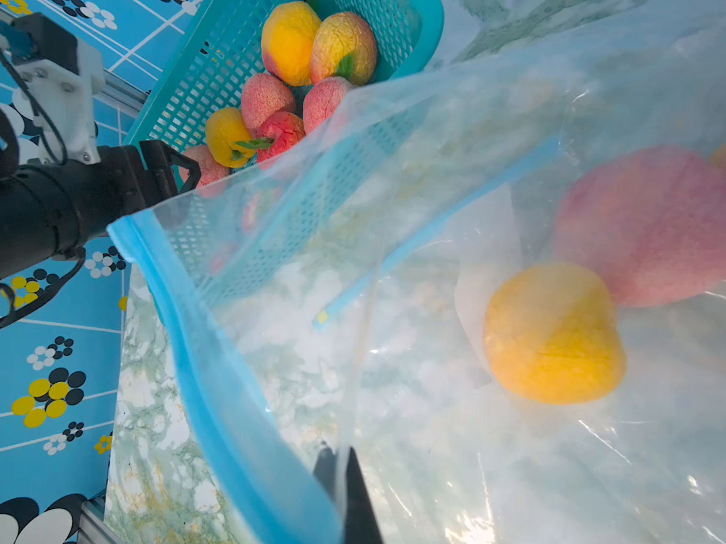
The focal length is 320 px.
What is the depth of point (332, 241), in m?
0.345
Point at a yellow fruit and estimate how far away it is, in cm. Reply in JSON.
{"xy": [292, 25], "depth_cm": 33.2}
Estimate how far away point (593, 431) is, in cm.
22.7
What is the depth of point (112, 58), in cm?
54.5
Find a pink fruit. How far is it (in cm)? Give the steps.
Pixel: (266, 93)
Edge pixels: (241, 111), (286, 86)
Apparent size = √((286 − 241)² + (111 − 86)²) = 51 px
Actual size ≈ 5.7 cm
Distance = focal length × actual size / apparent size = 320 × 5.7 / 51 = 35.8 cm
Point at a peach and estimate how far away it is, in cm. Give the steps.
Pixel: (343, 57)
Edge pixels: (313, 47), (377, 49)
Apparent size = √((377 − 313)² + (49 − 47)²) = 64 px
Actual size ≈ 6.2 cm
Distance = focal length × actual size / apparent size = 320 × 6.2 / 64 = 31.0 cm
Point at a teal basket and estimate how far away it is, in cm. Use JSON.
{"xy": [217, 58], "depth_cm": 39.1}
